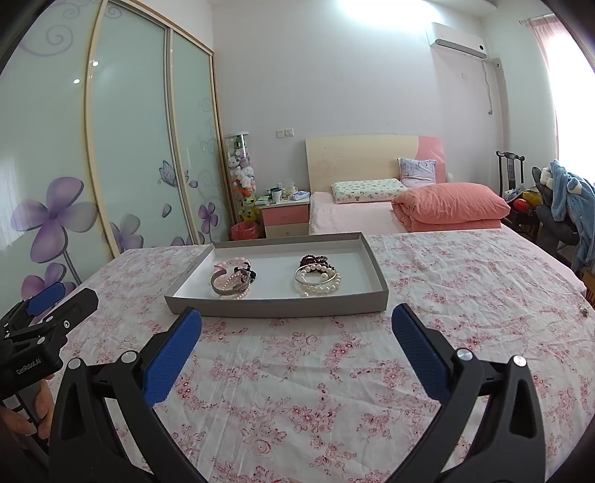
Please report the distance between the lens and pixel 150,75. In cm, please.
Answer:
103.2 cm
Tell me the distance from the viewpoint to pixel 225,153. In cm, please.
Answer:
228.8 cm
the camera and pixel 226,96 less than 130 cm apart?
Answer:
No
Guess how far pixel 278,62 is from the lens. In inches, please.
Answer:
73.4 in
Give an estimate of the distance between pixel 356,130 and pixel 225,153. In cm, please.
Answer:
141.1 cm
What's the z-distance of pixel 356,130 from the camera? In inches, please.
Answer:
82.7 in
